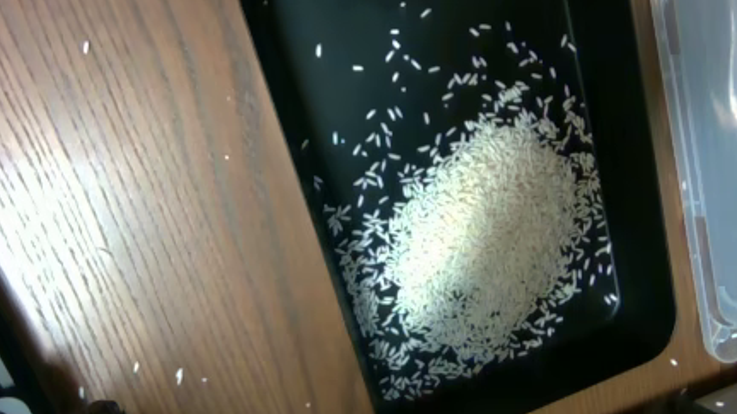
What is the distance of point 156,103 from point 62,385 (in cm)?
15.8

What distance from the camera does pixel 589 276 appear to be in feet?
1.132

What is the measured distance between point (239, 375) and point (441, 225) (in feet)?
0.469

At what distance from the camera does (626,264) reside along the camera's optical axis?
0.341 metres

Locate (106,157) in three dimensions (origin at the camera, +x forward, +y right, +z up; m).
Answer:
(0.280, -0.130, 0.024)

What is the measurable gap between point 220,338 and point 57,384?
3.43 inches

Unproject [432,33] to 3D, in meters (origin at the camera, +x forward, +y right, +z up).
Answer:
(0.299, 0.034, 0.092)

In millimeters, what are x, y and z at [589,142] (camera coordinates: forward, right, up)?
(328, 132, 39)

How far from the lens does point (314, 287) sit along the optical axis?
1.025ft

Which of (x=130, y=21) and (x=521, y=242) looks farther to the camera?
(x=521, y=242)

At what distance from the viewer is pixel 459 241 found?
12.64 inches

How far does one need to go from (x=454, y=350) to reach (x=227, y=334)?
5.28 inches

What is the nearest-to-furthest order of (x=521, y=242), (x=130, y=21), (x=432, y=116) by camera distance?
1. (x=130, y=21)
2. (x=432, y=116)
3. (x=521, y=242)

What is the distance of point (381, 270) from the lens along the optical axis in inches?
12.39

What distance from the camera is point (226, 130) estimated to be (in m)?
0.289

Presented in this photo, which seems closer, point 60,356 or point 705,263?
point 60,356

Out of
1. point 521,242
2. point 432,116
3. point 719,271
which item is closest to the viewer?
point 432,116

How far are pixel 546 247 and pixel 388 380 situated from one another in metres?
0.125

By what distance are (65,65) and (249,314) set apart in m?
0.154

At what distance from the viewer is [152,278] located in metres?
0.294

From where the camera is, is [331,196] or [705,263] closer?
[331,196]

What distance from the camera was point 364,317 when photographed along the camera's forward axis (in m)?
0.318

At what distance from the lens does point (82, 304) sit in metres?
0.288
